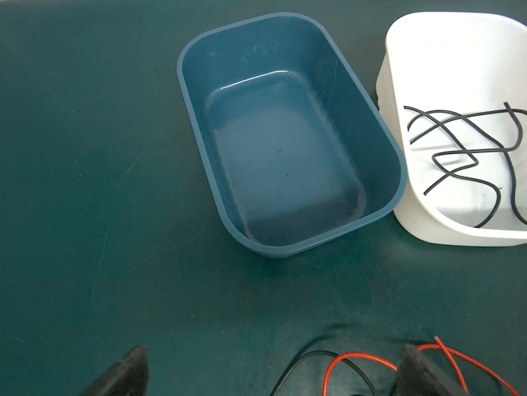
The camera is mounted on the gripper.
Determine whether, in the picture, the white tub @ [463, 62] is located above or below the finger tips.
above

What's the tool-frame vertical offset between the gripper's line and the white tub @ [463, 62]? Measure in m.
up: 0.108m

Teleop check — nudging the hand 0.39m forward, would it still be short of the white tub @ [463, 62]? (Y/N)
N

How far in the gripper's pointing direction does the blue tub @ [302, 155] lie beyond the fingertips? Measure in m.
approx. 0.231m

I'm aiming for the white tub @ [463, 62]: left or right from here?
right

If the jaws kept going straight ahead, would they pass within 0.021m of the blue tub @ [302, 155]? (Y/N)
N

